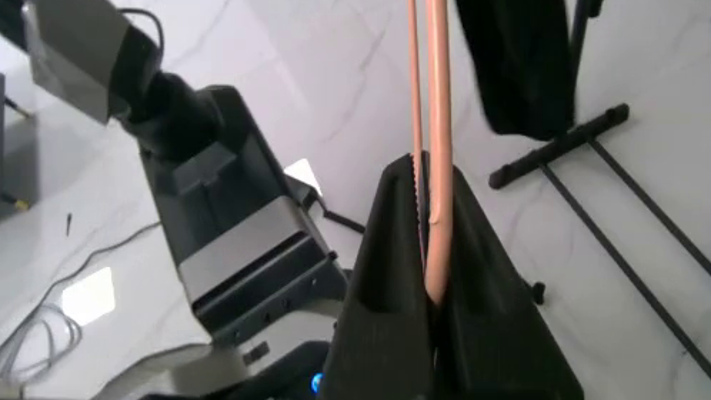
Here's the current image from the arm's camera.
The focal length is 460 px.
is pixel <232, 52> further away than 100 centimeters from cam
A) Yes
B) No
A
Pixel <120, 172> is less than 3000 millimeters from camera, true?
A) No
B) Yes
B
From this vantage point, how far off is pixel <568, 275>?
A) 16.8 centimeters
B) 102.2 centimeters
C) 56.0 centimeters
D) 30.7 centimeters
B
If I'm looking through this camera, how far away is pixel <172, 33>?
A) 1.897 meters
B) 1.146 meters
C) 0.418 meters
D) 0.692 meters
A
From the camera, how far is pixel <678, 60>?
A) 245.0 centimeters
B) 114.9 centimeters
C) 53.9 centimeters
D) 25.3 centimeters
B
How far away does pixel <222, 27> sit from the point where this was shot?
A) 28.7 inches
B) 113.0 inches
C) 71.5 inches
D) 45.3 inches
C
